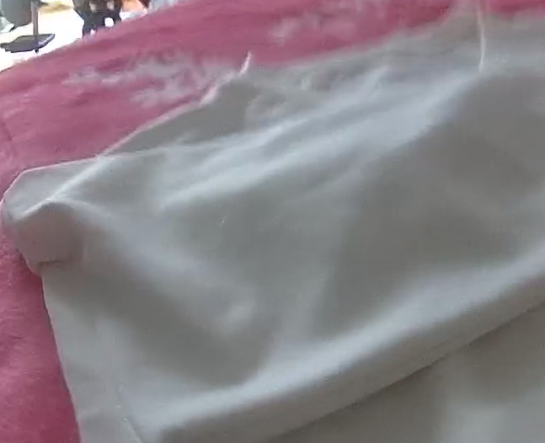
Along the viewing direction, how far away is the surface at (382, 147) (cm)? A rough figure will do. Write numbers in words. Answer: Twenty-seven centimetres
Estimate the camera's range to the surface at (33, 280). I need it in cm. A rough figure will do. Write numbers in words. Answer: Twenty-eight centimetres
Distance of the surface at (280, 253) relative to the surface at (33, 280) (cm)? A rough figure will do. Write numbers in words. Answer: Twelve centimetres
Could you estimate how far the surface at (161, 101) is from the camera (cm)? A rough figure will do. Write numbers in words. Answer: Forty-one centimetres
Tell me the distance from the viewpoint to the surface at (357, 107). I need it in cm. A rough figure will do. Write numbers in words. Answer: Thirty-five centimetres
